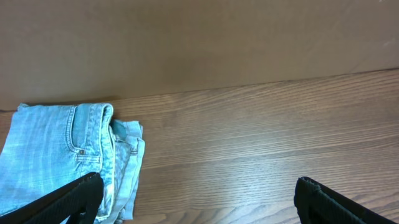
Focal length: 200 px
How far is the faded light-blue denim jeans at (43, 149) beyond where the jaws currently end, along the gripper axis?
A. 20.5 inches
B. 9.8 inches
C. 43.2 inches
B
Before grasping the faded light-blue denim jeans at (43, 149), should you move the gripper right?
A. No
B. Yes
A
